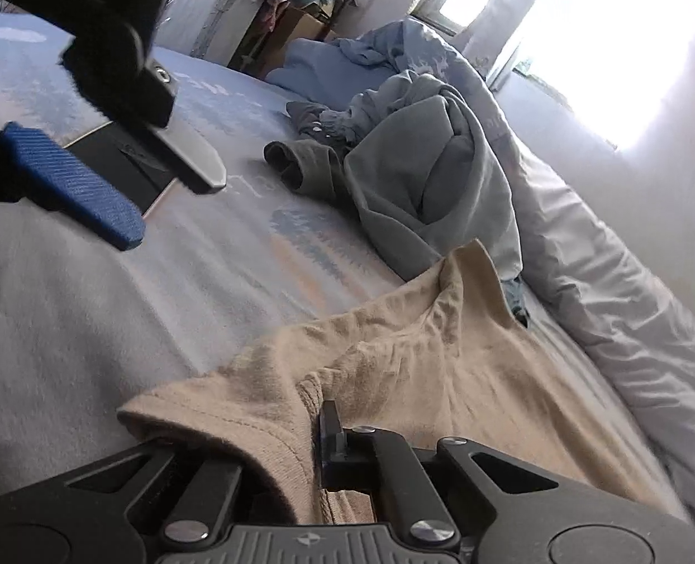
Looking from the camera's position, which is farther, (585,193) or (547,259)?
(585,193)

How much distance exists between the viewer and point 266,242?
27.4 centimetres

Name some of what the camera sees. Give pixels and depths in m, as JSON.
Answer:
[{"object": "beige garment", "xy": [420, 380], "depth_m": 0.204}]

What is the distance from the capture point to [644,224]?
114.0 cm

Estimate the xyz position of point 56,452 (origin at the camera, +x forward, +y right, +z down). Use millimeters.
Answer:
(104, -94, 55)

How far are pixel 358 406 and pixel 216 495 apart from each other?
0.370ft

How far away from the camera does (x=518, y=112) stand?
1297 mm

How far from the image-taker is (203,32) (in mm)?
1024

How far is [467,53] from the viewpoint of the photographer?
1222mm

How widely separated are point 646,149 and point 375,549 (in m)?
1.560

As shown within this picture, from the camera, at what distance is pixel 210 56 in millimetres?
1109

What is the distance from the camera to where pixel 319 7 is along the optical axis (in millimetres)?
1323

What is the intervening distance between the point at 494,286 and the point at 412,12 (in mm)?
1536

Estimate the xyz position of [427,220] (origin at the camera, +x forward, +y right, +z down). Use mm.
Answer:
(443, 86, -66)

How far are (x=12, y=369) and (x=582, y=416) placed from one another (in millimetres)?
391

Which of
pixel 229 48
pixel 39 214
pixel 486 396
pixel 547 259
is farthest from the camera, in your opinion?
pixel 229 48

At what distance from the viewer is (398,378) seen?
0.194m

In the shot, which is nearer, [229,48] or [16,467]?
[16,467]
